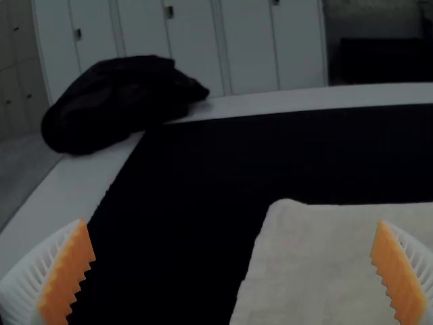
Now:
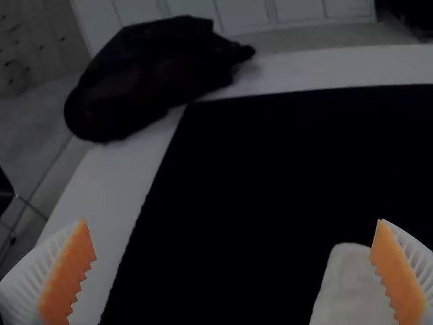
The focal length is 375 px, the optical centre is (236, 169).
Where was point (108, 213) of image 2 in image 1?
[75, 198]
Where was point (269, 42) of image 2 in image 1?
hidden
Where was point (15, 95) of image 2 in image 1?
out of view
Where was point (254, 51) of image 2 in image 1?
[208, 91]
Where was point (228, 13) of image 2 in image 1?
hidden
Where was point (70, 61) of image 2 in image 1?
[34, 120]
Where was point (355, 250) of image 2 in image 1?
[291, 203]
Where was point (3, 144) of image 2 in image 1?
out of view
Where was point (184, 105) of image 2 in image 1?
[144, 131]
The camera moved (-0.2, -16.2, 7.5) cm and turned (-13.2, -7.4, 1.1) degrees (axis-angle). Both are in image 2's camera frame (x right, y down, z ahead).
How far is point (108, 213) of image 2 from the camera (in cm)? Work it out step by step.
Same point in image 1: (75, 198)
Lens distortion: too large to triangulate
Depth by eye: about 57.9 cm
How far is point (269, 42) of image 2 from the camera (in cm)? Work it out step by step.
Same point in image 1: hidden, so can't triangulate
Depth by eye: about 299.5 cm
